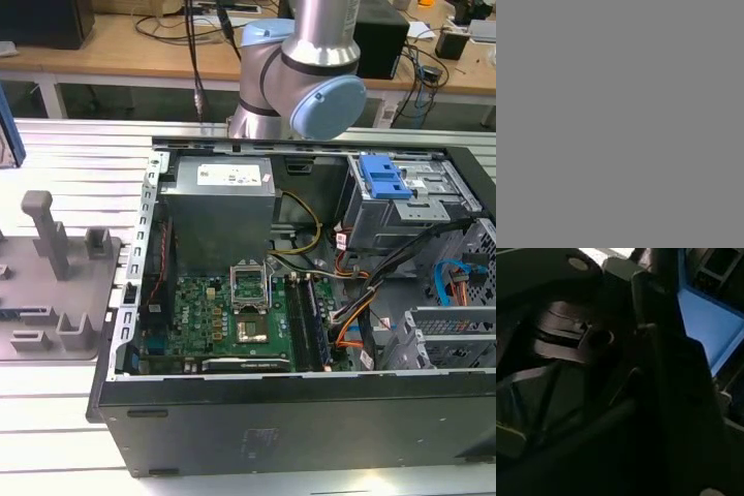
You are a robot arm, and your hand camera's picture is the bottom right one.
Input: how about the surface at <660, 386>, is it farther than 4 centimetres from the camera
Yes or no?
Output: yes
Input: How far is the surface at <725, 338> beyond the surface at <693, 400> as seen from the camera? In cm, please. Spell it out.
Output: four centimetres
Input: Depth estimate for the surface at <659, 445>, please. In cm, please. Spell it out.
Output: seven centimetres
